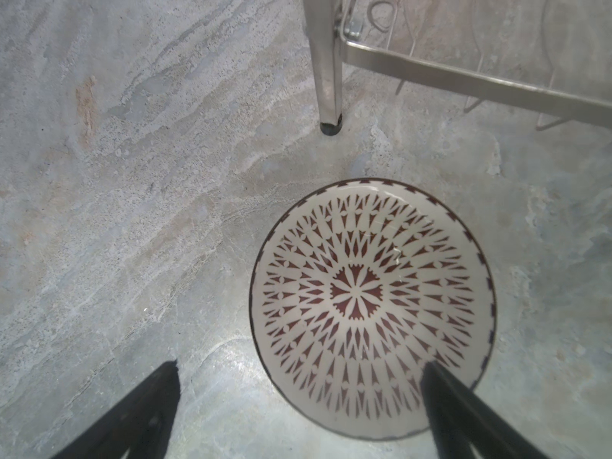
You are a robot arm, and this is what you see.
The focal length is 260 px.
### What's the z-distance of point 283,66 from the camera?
19.5 cm.

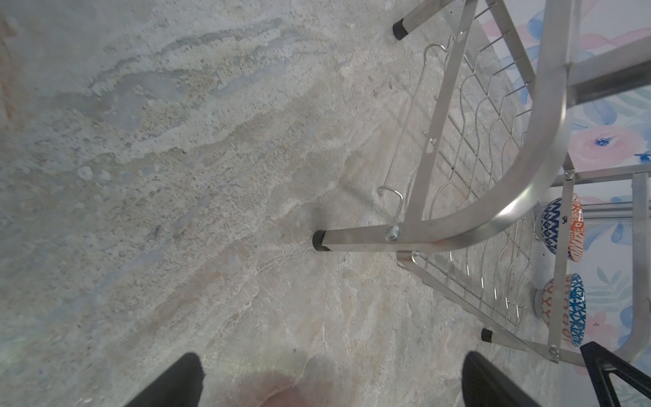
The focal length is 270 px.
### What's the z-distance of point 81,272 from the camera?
13.4 cm.

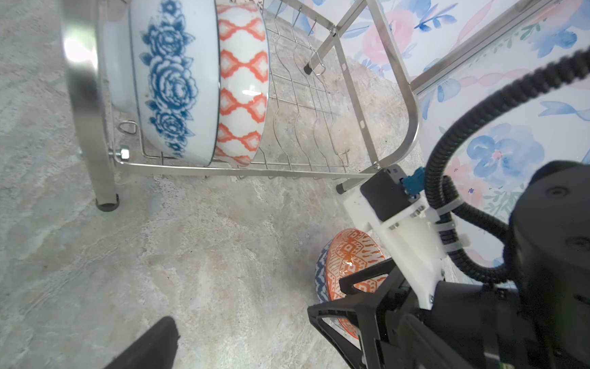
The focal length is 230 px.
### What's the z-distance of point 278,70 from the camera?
40.3 cm.

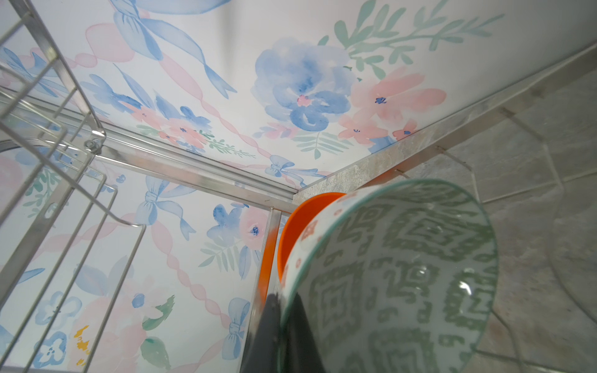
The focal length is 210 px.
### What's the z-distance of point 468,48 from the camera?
18.1 cm.

